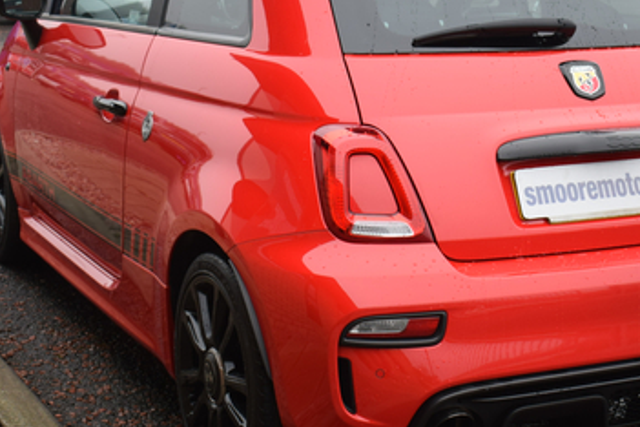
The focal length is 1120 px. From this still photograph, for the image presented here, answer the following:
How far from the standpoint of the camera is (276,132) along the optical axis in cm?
267

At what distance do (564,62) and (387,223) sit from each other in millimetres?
648

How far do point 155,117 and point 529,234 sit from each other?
1168mm

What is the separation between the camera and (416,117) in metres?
2.57

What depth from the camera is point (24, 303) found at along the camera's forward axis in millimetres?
4556

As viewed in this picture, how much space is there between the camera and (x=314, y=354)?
8.18ft

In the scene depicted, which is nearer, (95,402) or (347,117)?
(347,117)

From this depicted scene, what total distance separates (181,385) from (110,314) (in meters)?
0.63

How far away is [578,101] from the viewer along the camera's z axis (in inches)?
106

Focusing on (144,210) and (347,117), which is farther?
(144,210)

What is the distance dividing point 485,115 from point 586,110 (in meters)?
0.26

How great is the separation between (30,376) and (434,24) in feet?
6.49

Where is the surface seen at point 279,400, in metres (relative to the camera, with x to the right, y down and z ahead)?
(-0.09, 0.43, 2.64)

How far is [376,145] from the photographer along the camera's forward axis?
2.52m

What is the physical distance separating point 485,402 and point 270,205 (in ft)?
2.18

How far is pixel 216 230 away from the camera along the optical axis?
2.79m

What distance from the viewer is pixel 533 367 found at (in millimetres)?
2511

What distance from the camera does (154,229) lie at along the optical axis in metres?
3.20

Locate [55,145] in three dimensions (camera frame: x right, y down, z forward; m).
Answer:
(-0.94, -0.24, 4.03)

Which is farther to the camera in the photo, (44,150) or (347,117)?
(44,150)

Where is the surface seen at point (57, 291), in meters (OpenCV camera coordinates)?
(-1.09, 0.32, 4.73)

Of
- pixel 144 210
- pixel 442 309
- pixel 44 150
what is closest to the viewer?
pixel 442 309

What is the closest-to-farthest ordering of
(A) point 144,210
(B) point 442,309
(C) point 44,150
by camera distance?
(B) point 442,309
(A) point 144,210
(C) point 44,150
